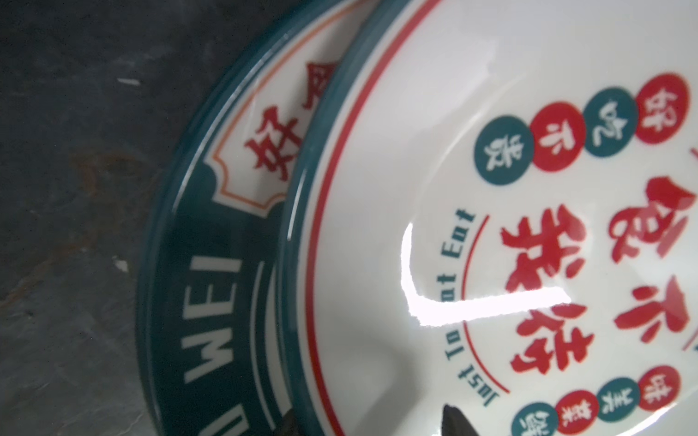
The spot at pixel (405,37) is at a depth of 7.9 centimetres.
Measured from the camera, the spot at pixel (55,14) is 9.7 centimetres away.
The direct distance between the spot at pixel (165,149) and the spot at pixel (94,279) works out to 4.6 centimetres.
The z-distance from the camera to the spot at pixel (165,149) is 10.4 centimetres.
